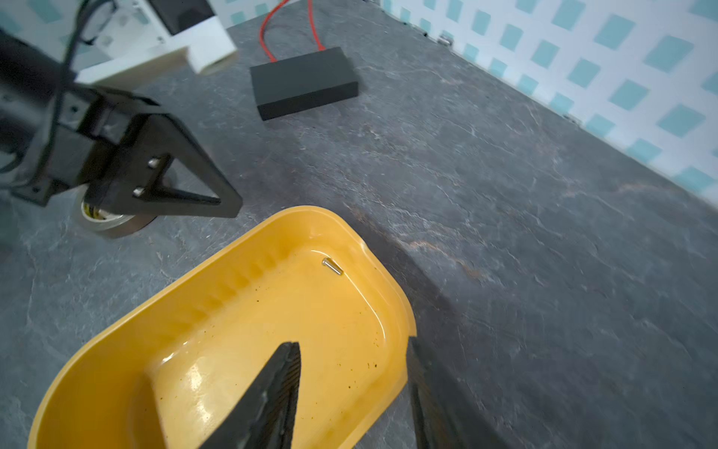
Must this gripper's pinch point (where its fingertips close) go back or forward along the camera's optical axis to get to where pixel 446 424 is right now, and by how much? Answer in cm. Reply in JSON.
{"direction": "back", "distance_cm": 3.4}

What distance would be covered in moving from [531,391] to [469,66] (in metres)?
0.45

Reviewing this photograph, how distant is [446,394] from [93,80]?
219mm

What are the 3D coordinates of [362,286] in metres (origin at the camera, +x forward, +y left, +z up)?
(0.259, -0.009, -0.066)

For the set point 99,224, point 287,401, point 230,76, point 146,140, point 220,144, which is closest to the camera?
point 287,401

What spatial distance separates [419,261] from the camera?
27.5 cm

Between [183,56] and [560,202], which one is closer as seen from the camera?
[183,56]

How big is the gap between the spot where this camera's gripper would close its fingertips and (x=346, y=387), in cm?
15.2

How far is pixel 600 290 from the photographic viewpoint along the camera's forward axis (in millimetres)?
254

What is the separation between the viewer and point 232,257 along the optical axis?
226 millimetres

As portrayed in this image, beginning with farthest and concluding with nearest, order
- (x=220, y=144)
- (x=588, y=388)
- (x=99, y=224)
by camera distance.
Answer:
(x=220, y=144)
(x=99, y=224)
(x=588, y=388)

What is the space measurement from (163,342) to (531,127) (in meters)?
0.51

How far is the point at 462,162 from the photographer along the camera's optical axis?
1.115 ft

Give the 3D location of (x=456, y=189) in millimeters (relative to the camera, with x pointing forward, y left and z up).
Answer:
(320, -132, 33)

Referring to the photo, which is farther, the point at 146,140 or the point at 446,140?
the point at 446,140

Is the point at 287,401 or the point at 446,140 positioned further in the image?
the point at 446,140

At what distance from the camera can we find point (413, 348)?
0.291ft

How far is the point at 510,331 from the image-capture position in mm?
238

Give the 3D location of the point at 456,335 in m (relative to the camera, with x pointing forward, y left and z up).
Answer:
(0.239, -0.098, -0.105)

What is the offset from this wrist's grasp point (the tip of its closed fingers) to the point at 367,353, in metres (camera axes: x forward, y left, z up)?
(0.136, -0.012, -0.066)

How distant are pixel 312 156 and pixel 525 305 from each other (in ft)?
0.98

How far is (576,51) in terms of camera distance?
0.36 m

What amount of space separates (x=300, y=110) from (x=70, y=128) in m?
0.30

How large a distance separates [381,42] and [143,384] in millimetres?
581

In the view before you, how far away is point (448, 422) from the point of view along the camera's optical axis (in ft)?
0.20

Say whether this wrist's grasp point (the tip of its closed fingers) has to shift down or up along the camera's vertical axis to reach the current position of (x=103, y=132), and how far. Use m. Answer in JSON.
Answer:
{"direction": "up", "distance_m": 0.094}

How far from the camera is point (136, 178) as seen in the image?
0.514 feet
